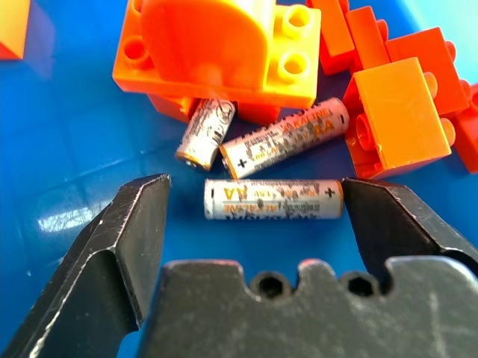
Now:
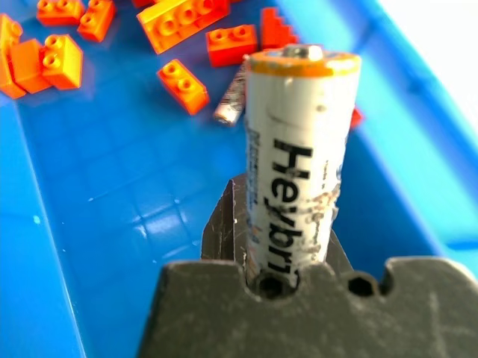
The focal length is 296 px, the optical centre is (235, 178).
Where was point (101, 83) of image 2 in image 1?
[60, 55]
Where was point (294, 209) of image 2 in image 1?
moved
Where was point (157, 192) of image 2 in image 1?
hidden
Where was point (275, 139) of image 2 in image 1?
moved
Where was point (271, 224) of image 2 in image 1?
moved
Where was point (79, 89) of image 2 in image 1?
[22, 61]
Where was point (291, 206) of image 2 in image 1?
moved
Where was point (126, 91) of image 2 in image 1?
[104, 74]
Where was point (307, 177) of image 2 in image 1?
moved
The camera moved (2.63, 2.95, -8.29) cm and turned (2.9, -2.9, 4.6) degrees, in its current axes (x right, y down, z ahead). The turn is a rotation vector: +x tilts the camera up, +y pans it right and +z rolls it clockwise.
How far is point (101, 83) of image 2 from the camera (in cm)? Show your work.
In image 1: (60, 55)
Lens distortion: small
With the camera's turn undone = (60, 55) rotated by (-2.9, 2.9, -4.6) degrees = (74, 88)
Disparity in x = 74 - 101 = -27 px
Pixels from centre = 74 - 235 = -161 px
Depth = (focal length · move right - pixels from centre · move ahead) / disparity = (296 · 2.63 - (-161) · (-8.29)) / (-27) = (778.48 - 1334.69) / (-27) = -556.21 / (-27) = 20.6 cm
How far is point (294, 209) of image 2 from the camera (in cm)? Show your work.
In image 1: it moved, so can't triangulate
Depth ≈ 6.4 cm
